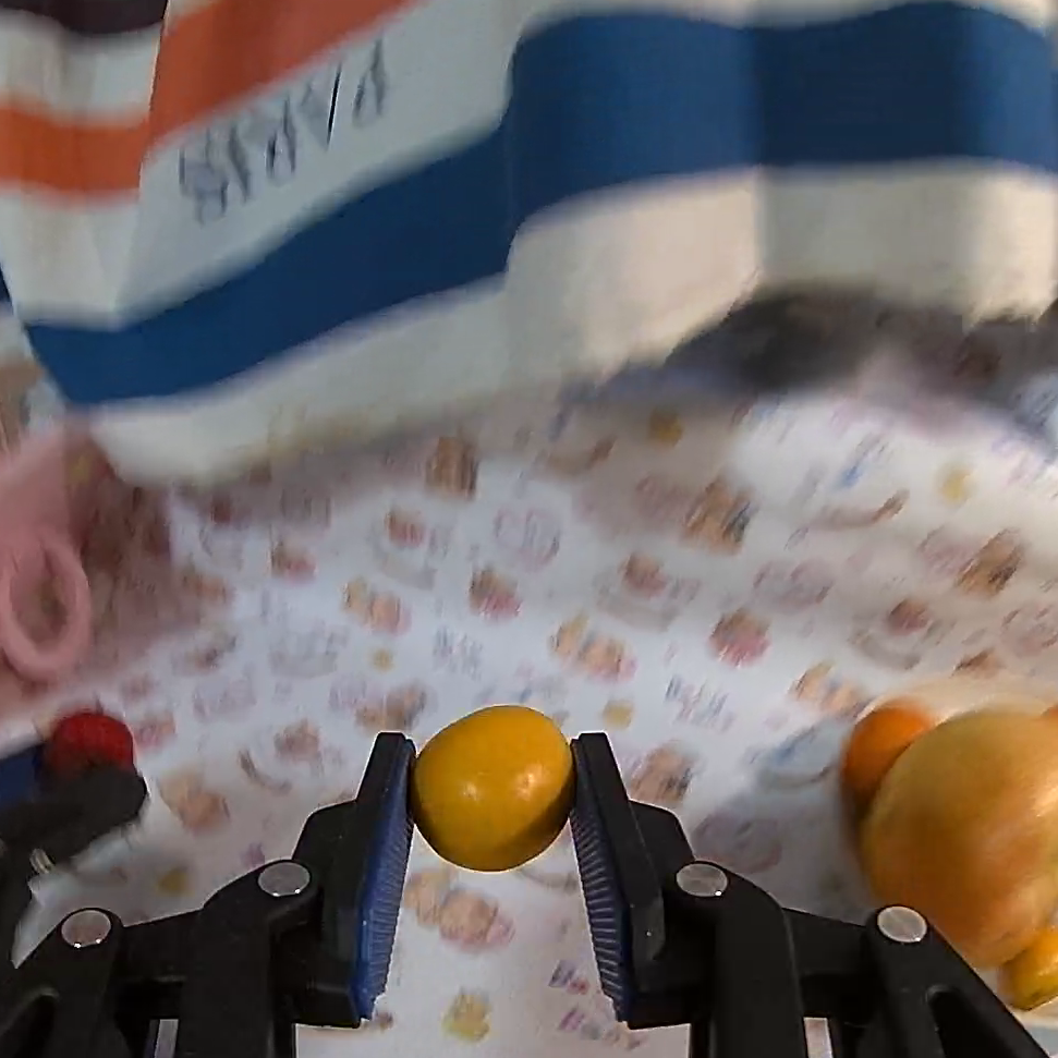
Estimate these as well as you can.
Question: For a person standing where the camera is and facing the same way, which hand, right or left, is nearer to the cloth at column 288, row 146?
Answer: left

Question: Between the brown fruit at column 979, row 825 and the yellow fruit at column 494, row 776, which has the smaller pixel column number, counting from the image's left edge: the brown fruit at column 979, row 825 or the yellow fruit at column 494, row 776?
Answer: the yellow fruit

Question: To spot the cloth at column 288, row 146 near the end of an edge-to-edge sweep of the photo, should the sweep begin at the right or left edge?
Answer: right

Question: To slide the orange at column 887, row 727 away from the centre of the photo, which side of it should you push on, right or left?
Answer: left

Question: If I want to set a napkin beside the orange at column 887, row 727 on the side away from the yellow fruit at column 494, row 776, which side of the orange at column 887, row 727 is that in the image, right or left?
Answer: right

